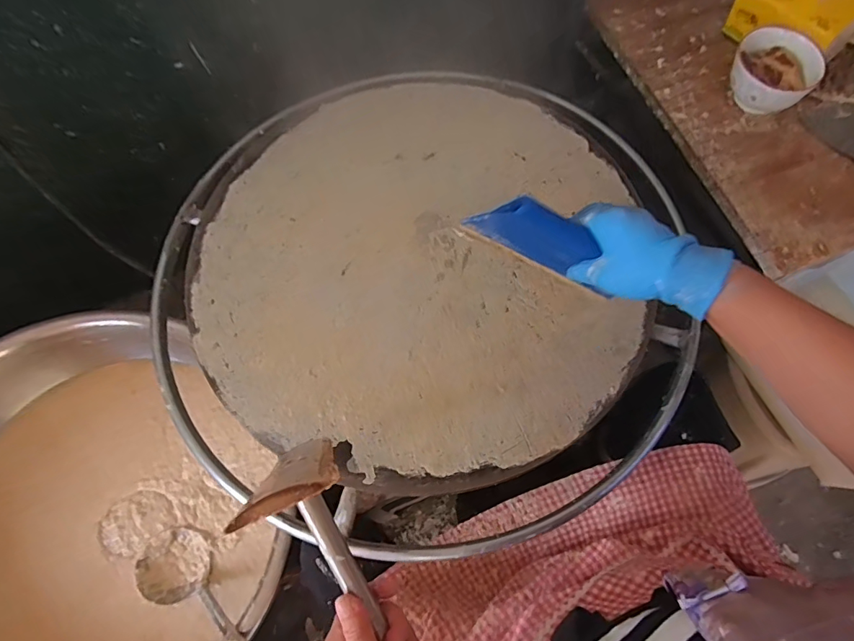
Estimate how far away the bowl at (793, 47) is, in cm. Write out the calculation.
Edges: (730, 71), (825, 71)
True size ≈ 13.7 cm
Size in the image = 825 - 730 = 95 px
Focal length ≈ 460 px
Depth = focal length × true size / size in the image = 460 × 13.7 / 95 = 66.3 cm
